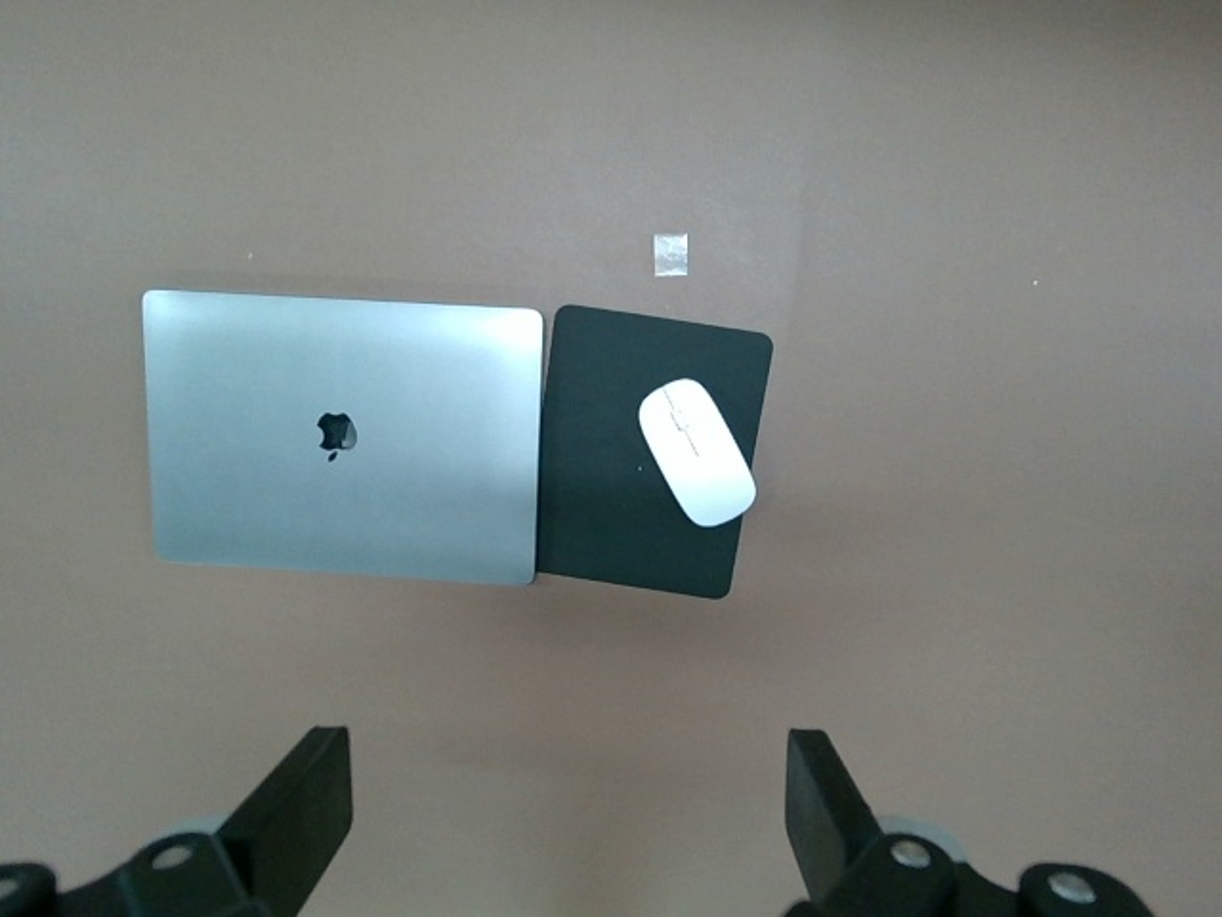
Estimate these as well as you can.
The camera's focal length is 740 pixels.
What does the white mouse measure across, in meters?
Answer:
0.055
How long does the white mouse measure from end to end, in meters?
Answer:
0.110
